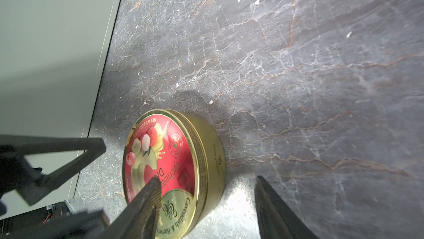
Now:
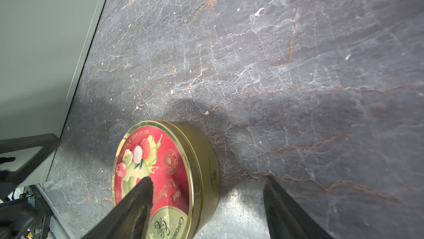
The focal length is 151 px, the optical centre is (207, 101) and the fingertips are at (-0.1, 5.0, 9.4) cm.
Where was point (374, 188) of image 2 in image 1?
[381, 163]
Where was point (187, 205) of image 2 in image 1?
[192, 186]
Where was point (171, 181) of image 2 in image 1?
[177, 164]
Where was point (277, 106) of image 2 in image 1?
[279, 89]
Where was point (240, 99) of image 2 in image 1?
[243, 86]
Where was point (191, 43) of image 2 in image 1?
[195, 37]
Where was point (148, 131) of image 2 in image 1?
[155, 120]
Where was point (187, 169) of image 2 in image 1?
[192, 152]
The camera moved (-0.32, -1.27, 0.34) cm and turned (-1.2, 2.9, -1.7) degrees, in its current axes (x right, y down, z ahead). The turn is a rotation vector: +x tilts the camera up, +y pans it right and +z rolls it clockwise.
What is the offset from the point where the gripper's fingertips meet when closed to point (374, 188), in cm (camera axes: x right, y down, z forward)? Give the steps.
Same point in image 1: (381, 163)
Lens distortion: small
Without the rotation = (381, 163) rotated by (1.2, -2.9, 1.7) degrees = (361, 161)
Disparity in y = 161 - 188 = -27 px
Pixels from centre = 161 - 101 = 60 px
Depth = (focal length * move down - pixels from centre * move ahead) / disparity = (151 * (-1.27) - 60 * 0.34) / (-27) = (-191.77 - 20.4) / (-27) = -212.17 / (-27) = 7.9 cm
Right of the camera ~ 8.8 cm
Down from the camera ~ 4.3 cm
From the fingertips = (right, down, depth) - fingertips = (8.8, 4.3, 7.9) - (-0.1, 5.0, 9.4) = (8.9, -0.7, -1.5) cm
Between the fingers? no
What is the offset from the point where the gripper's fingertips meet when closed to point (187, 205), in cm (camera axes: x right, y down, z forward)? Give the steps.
Same point in image 1: (192, 186)
Lens distortion: small
Without the rotation = (192, 186) rotated by (1.2, -2.9, 1.7) degrees = (182, 182)
Disparity in y = 182 - 205 = -23 px
Pixels from centre = 182 - 101 = 81 px
Depth = (focal length * move down - pixels from centre * move ahead) / disparity = (151 * (-1.27) - 81 * 0.34) / (-23) = (-191.77 - 27.54) / (-23) = -219.31 / (-23) = 9.5 cm
Right of the camera ~ -1.3 cm
Down from the camera ~ 6.2 cm
From the fingertips = (right, down, depth) - fingertips = (-1.3, 6.2, 9.5) - (-0.1, 5.0, 9.4) = (-1.2, 1.2, 0.1) cm
Between the fingers? maybe
